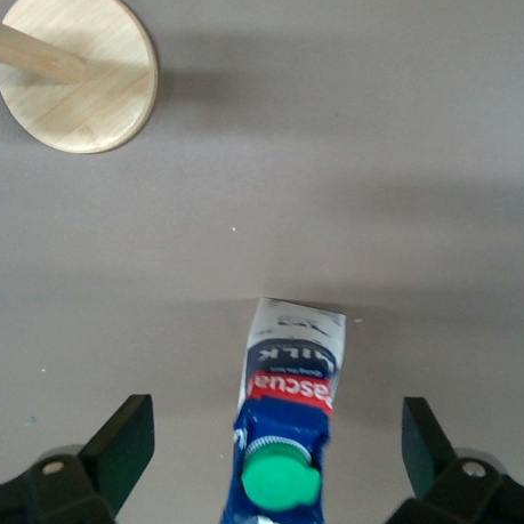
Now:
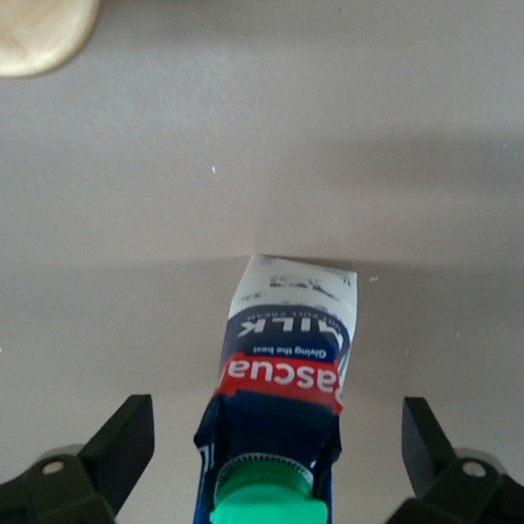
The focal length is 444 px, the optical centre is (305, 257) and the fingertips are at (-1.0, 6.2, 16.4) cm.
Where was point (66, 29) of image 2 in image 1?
[128, 121]
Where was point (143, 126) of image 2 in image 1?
[180, 194]
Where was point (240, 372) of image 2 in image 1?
[262, 383]
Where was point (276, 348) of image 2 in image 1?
[286, 368]
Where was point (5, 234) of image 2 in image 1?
[58, 273]
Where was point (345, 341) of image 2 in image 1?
[334, 367]
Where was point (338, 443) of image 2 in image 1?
[328, 435]
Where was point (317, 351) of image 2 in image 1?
[314, 371]
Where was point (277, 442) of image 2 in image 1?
[286, 430]
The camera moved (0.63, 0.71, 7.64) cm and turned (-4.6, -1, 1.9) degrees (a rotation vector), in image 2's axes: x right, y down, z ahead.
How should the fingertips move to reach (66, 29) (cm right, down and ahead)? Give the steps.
Same point in image 1: (128, 121)
Lens distortion: small
Without the rotation = (128, 121) rotated by (4.6, 1, -1.9) degrees = (127, 88)
Shift in x = 127 − 66 = 61 px
Pixels from centre = 127 − 305 = -178 px
Depth = (focal length × move right − pixels from centre × move ahead) / shift = (444 × 0.63 − (-178) × 7.64) / 61 = (279.72 − (-1359.92)) / 61 = 1639.64 / 61 = 26.9 cm
Right of the camera ≈ -14.6 cm
Down from the camera ≈ -14.0 cm
Offset = (right, down, depth) − fingertips = (-14.6, -14.0, 26.9) − (-1.0, 6.2, 16.4) = (-13.6, -20.2, 10.5) cm
Between the fingers? no
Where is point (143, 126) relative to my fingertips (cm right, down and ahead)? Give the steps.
Same point in image 1: (180, 194)
Lens distortion: small
Without the rotation = (180, 194) rotated by (4.6, 1, -1.9) degrees = (184, 162)
Shift in x = 184 − 143 = 41 px
Pixels from centre = 184 − 305 = -121 px
Depth = (focal length × move right − pixels from centre × move ahead) / shift = (444 × 0.63 − (-121) × 7.64) / 41 = (279.72 − (-924.44)) / 41 = 1204.16 / 41 = 29.4 cm
Right of the camera = (x − centre x) × depth / focal length = (143 − 305) × 29.4 / 444 = -10.7 cm
Down from the camera = (y − centre y) × depth / focal length = (126 − 257) × 29.4 / 444 = -8.7 cm
Offset = (right, down, depth) − fingertips = (-10.7, -8.7, 29.4) − (-1.0, 6.2, 16.4) = (-9.7, -14.9, 13.0) cm
Between the fingers? no
